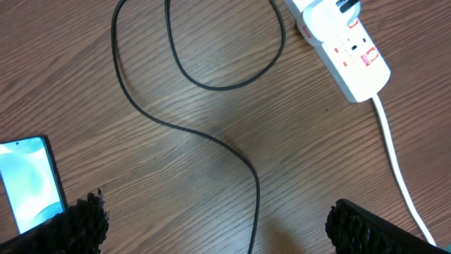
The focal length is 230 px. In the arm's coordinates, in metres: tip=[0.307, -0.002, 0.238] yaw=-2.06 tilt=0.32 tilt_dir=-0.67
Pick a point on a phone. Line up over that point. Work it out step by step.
Phone: pixel (30, 178)
Going straight down, the gripper lands at: (214, 131)
Offset right in the picture ≈ -0.267 m
Offset up in the picture ≈ -0.069 m
Picture right, in the arm's axes = (cos(yaw), sin(yaw)) = (cos(-2.06), sin(-2.06)) = (-0.470, -0.883)
Picture up, in the arm's axes = (-sin(yaw), cos(yaw)) = (0.883, -0.470)
Move = offset right · picture right + offset up · picture up = -0.267 · (-0.470, -0.883) + (-0.069) · (0.883, -0.470) = (0.065, 0.268) m
Target = tip + move = (0.307, -0.002) + (0.065, 0.268) = (0.372, 0.266) m
Distance to move = √(0.065² + 0.268²) = 0.276 m
Lined up to begin with (within 0.02 m)? 0.276 ≥ 0.02, so no
